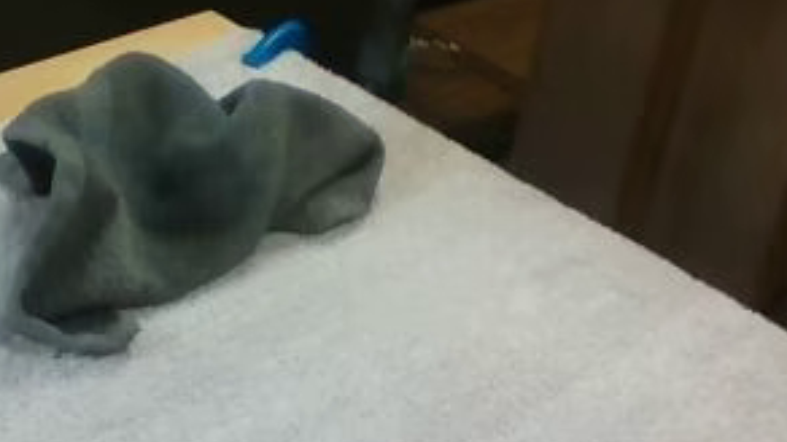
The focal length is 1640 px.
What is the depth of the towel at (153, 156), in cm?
74.0
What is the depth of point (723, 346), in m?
0.705
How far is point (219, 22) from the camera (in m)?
0.970
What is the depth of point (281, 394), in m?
0.669
